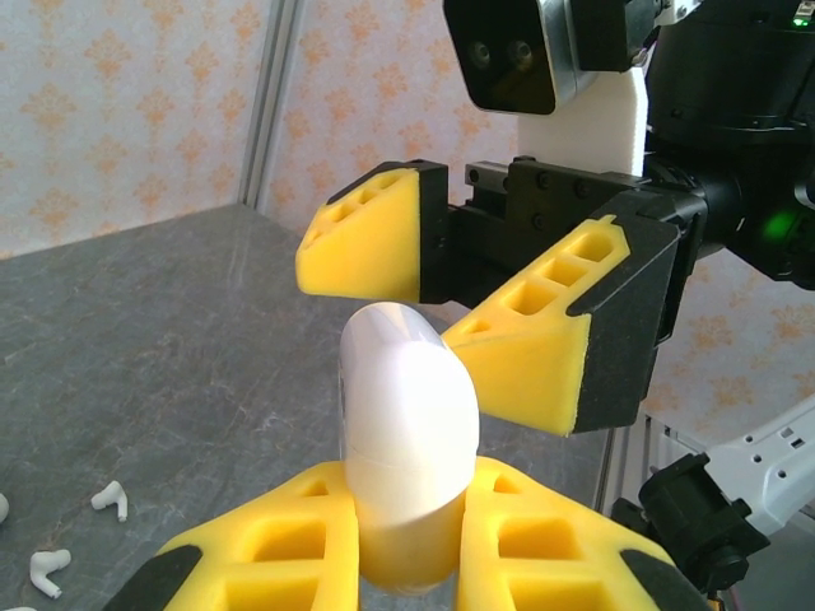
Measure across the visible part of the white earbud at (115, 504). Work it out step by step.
True size: about 2.7 cm
Edges: (102, 491), (127, 515)
Size in pixels = sqrt((127 - 102)^2 + (515 - 491)^2) = 35 px
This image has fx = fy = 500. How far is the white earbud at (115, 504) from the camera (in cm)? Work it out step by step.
Distance = focal length * true size / size in pixels = 500 * 2.7 / 35 = 38.6 cm
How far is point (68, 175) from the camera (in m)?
0.62
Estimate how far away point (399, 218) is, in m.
0.20
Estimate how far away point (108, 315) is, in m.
0.55
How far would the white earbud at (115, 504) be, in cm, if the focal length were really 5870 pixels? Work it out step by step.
Distance = focal length * true size / size in pixels = 5870 * 2.7 / 35 = 452.8 cm
